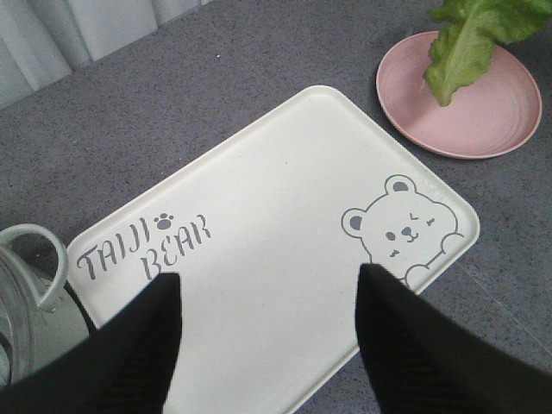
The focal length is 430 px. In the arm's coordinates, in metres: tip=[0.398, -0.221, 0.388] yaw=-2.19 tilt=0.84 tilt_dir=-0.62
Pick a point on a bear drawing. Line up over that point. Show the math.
Bear drawing: at (405, 228)
Where the gripper would land: (257, 370)
Error right in the image ≈ 0.159 m
Error up in the image ≈ 0.142 m
Image right, in the arm's axes = (cos(yaw), sin(yaw)) = (cos(-2.19), sin(-2.19)) = (-0.580, -0.814)
Image up, in the arm's axes = (-sin(yaw), cos(yaw)) = (0.814, -0.580)
Move = error right × image right + error up × image up = 0.159 × (-0.580, -0.814) + 0.142 × (0.814, -0.580) = (0.023, -0.212) m
Goal = tip + move = (0.398, -0.221) + (0.023, -0.212) = (0.421, -0.433) m
Length of the move = √(0.023² + (-0.212)²) = 0.213 m
Lined up already (within 0.02 m)? 0.213 ≥ 0.02, so no
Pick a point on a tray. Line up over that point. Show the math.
Tray: at (269, 223)
Where the gripper would land: (257, 370)
Error right in the image ≈ 0.011 m
Error up in the image ≈ 0.147 m
Image right, in the arm's axes = (cos(yaw), sin(yaw)) = (cos(-2.19), sin(-2.19)) = (-0.580, -0.814)
Image up, in the arm's axes = (-sin(yaw), cos(yaw)) = (0.814, -0.580)
Move = error right × image right + error up × image up = 0.011 × (-0.580, -0.814) + 0.147 × (0.814, -0.580) = (0.113, -0.094) m
Goal = tip + move = (0.398, -0.221) + (0.113, -0.094) = (0.511, -0.315) m
Length of the move = √(0.113² + (-0.094)²) = 0.147 m
Lined up already (within 0.02 m)? 0.147 ≥ 0.02, so no
